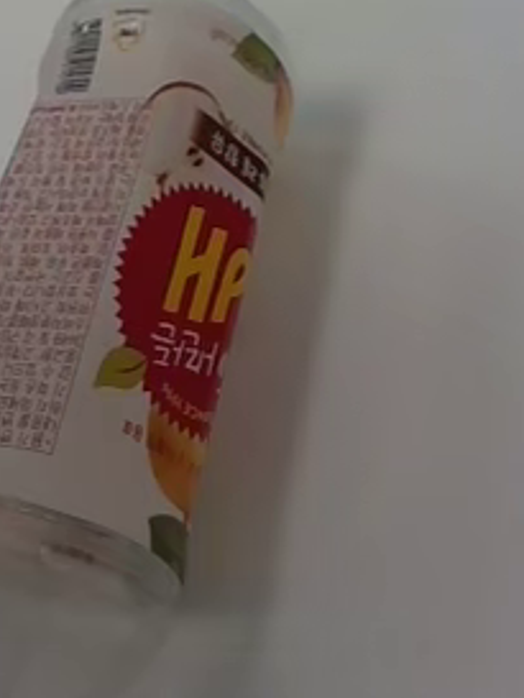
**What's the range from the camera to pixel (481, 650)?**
~215 mm.

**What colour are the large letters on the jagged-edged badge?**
Yellow

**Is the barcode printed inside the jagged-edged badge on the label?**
No, it's near one end of the label, outside the badge.

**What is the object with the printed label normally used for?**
Holding a drink

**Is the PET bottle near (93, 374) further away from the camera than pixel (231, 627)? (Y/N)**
N.

